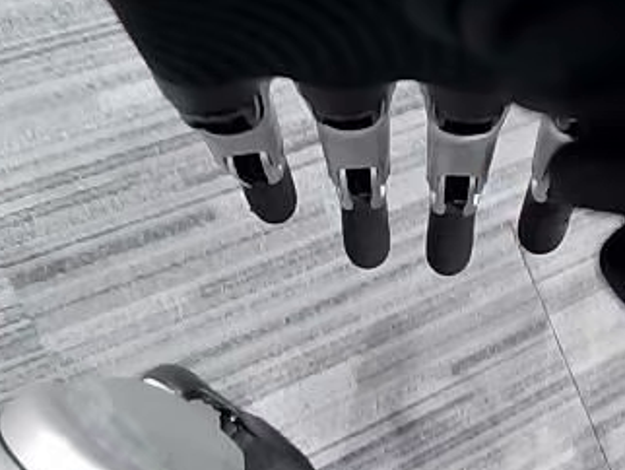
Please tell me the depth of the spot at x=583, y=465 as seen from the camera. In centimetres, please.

The spot at x=583, y=465 sits about 52.2 cm away.

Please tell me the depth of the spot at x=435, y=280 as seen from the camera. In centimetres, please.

The spot at x=435, y=280 sits about 54.5 cm away.

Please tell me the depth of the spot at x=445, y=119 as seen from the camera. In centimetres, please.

The spot at x=445, y=119 sits about 12.7 cm away.

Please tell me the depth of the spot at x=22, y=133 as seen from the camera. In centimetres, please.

The spot at x=22, y=133 sits about 52.1 cm away.

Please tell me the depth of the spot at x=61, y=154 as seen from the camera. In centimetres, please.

The spot at x=61, y=154 sits about 52.1 cm away.

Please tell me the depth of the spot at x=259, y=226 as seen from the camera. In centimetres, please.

The spot at x=259, y=226 sits about 53.1 cm away.

